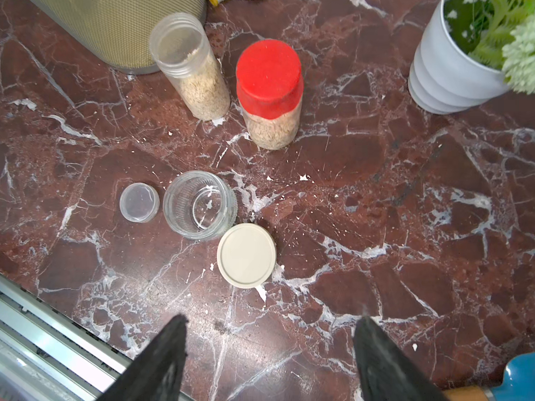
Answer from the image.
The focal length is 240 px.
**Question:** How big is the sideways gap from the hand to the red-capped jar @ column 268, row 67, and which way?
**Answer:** 0.3 centimeters to the left

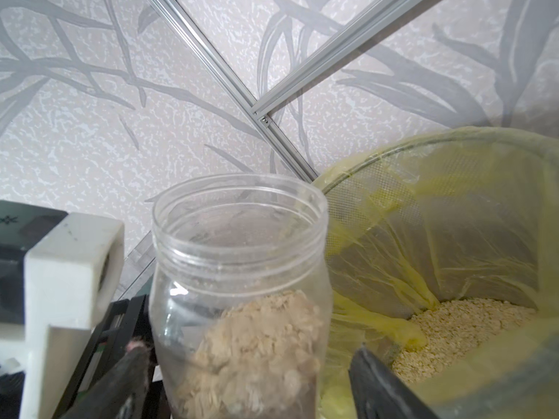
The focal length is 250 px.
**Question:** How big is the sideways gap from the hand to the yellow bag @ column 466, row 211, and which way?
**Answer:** 23.9 centimeters to the right

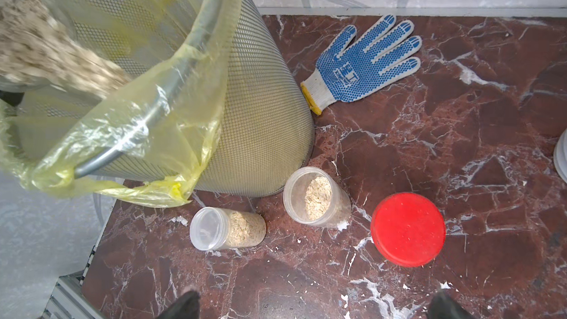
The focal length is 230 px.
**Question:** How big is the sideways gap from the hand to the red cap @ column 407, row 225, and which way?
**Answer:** 9.1 centimeters to the right

